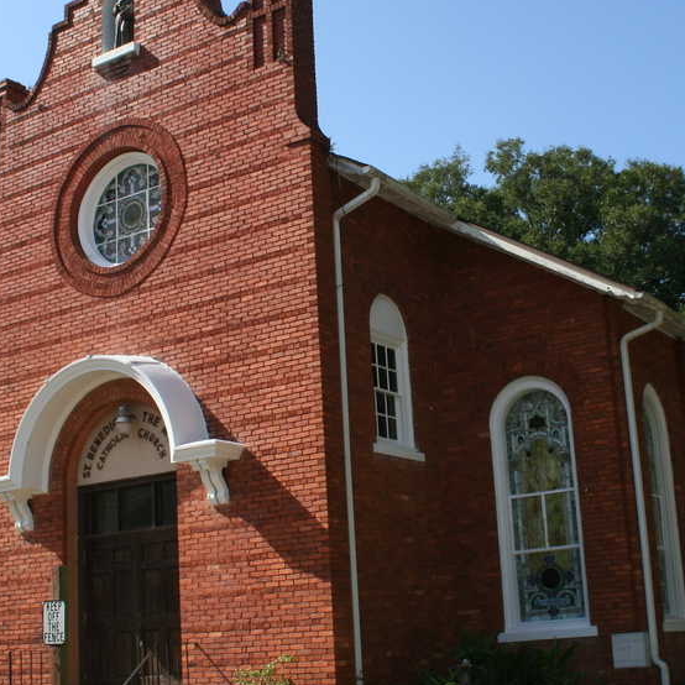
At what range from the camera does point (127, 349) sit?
48.8 ft

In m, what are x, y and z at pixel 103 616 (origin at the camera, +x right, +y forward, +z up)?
(-2.89, 14.84, -3.31)

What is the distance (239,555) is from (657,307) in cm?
563

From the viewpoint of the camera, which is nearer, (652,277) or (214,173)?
(214,173)

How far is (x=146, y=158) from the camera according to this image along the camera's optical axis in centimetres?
1580

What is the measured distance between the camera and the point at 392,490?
46.3 ft

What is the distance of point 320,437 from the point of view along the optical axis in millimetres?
13013

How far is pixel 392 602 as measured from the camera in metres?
13.7

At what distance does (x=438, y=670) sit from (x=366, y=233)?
5.18 m

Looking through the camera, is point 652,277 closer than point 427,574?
No

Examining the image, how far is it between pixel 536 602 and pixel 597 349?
3.12m

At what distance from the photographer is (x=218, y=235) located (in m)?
14.4

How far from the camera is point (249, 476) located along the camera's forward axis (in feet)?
44.2

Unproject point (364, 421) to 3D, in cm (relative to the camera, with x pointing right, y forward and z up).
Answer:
(25, 1380, -89)

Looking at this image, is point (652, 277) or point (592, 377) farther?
point (652, 277)

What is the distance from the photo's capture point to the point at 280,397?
13.4m

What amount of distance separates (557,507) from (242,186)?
17.6 feet

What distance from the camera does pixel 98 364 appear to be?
46.6 ft

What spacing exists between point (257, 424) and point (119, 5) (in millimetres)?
6691

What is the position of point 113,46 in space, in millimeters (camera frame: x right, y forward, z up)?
(-3104, 16415, 4009)

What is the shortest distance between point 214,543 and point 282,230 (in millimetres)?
3600
